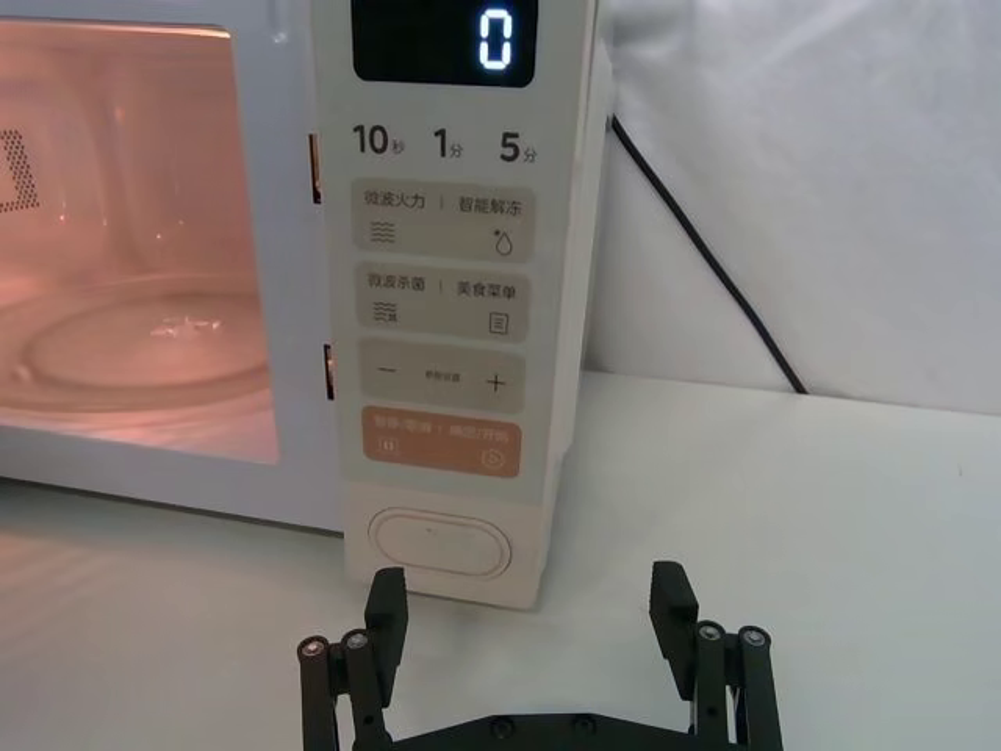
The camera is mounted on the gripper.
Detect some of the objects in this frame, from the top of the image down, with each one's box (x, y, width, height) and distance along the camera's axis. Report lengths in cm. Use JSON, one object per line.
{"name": "white microwave oven", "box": [0, 0, 612, 605], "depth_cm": 20.1}
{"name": "black power cord", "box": [612, 116, 197, 278], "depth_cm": 42.8}

